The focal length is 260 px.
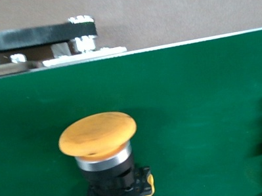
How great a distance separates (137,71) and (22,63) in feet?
0.21

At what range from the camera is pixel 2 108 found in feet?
0.47

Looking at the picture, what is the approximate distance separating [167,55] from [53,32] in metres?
0.07

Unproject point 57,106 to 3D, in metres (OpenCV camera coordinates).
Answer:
(-0.042, 0.005, 0.148)

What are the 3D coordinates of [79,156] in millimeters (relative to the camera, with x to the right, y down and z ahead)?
(-25, 29, 122)

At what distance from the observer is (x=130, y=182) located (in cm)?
13.0

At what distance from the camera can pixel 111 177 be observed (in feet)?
0.41

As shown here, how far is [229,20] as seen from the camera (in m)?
0.22

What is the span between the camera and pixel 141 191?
5.07 inches

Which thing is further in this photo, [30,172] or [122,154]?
[30,172]

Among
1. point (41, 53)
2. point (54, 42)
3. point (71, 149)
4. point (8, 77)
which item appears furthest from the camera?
point (41, 53)

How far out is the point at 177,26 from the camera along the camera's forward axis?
0.22 m

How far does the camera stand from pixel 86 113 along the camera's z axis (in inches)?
5.92

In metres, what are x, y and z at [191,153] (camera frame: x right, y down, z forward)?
(0.039, 0.036, 0.161)

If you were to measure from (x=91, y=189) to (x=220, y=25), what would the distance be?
17.3 cm

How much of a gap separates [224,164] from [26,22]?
0.18m

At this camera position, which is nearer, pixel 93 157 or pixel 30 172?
pixel 93 157

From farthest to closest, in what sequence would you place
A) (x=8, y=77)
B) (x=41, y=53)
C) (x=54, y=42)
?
(x=41, y=53)
(x=54, y=42)
(x=8, y=77)

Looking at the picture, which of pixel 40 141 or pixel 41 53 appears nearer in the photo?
pixel 40 141

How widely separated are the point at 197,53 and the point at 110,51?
2.06 inches

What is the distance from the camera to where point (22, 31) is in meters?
0.16

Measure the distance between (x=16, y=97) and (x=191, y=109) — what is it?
4.06 inches

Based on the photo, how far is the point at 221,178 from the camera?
0.547ft
